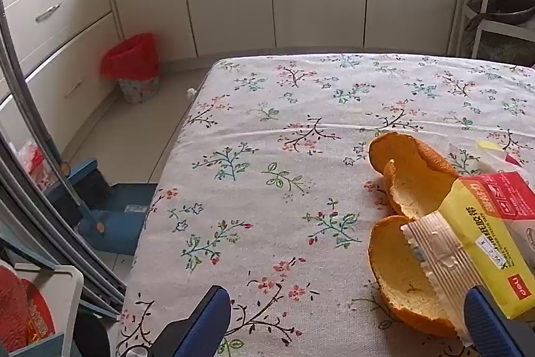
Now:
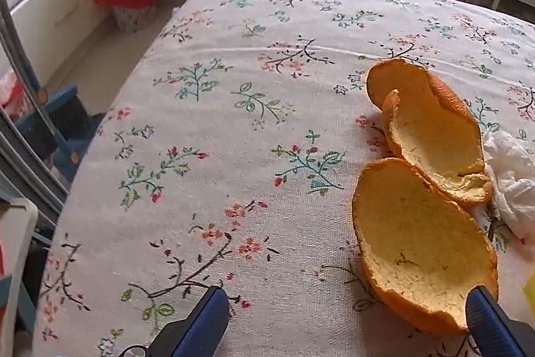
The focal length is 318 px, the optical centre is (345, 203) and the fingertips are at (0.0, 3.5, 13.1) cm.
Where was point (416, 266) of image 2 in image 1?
[422, 292]
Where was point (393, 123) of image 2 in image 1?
[393, 186]
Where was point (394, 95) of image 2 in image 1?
[391, 165]
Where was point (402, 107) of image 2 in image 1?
[398, 173]
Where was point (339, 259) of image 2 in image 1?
[364, 293]
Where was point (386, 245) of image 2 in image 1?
[397, 279]
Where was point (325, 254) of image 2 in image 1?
[353, 291]
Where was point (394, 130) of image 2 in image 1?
[394, 191]
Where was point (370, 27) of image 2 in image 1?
[365, 99]
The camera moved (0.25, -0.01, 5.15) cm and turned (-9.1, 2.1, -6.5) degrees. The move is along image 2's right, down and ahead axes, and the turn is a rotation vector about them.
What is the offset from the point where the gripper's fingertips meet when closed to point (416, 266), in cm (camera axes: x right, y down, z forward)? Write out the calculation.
In image 1: (422, 292)
Lens distortion: too large to triangulate
Estimated depth ≈ 14.0 cm
Right of the camera = (x - centre x) * depth / focal length = (416 - 345) * 14.0 / 318 = 3.1 cm
Down from the camera = (y - centre y) * depth / focal length = (266 - 203) * 14.0 / 318 = 2.8 cm
Offset = (right, down, depth) - fingertips = (3.1, 2.8, 14.0) - (0.0, 3.5, 13.1) = (3.1, -0.7, 0.9) cm
Is that point where the fingertips would close? maybe
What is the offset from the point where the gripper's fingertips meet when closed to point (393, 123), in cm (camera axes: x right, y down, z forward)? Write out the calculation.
In image 1: (393, 186)
Lens distortion: too large to triangulate
Estimated depth ≈ 15.7 cm
Right of the camera = (x - centre x) * depth / focal length = (393 - 345) * 15.7 / 318 = 2.4 cm
Down from the camera = (y - centre y) * depth / focal length = (123 - 203) * 15.7 / 318 = -3.9 cm
Offset = (right, down, depth) - fingertips = (2.4, -3.9, 15.7) - (0.0, 3.5, 13.1) = (2.4, -7.4, 2.6) cm
Is that point where the fingertips would close? no
